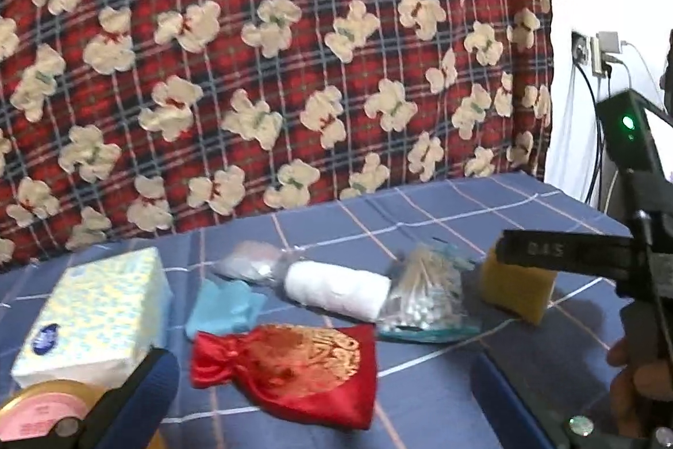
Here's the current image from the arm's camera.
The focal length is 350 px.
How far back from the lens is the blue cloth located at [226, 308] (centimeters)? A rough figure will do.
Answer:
Roughly 25 cm from the viewpoint.
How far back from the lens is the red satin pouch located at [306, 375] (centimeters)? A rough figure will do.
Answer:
Roughly 18 cm from the viewpoint.
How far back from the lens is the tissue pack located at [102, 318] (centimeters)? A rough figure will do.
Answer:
Roughly 18 cm from the viewpoint.
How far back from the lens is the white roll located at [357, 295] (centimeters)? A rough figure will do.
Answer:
Roughly 25 cm from the viewpoint.
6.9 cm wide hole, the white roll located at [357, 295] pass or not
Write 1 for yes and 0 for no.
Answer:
1
